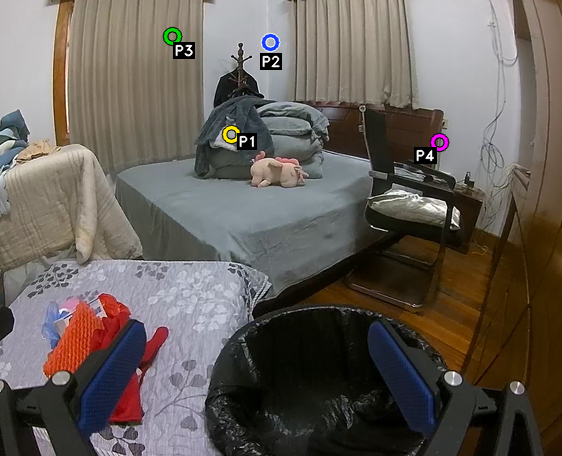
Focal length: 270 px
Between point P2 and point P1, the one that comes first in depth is point P1.
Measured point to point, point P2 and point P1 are 2.36 metres apart.
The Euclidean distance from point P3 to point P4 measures 2.79 metres.
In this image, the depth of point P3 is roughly 2.13 metres.
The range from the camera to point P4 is 1.99 metres.
